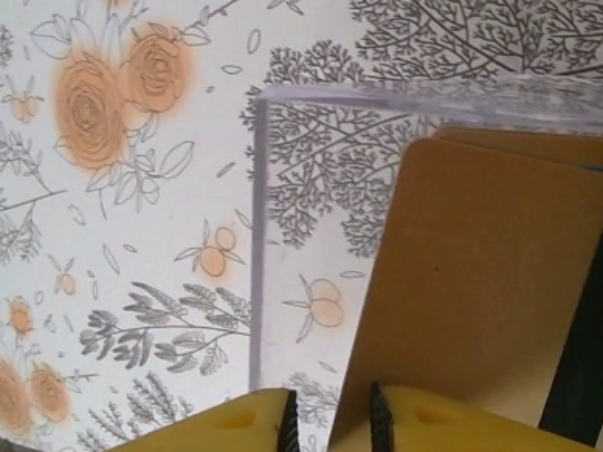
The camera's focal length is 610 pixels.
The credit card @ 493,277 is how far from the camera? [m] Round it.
Estimated at 0.09 m.
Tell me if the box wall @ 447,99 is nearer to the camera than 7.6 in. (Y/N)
Y
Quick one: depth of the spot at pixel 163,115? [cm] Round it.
That's 21 cm.
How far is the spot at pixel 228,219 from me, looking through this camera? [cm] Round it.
Estimated at 20 cm.
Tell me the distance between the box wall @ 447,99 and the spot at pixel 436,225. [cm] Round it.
The distance is about 7 cm.
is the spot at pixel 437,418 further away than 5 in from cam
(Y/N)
N
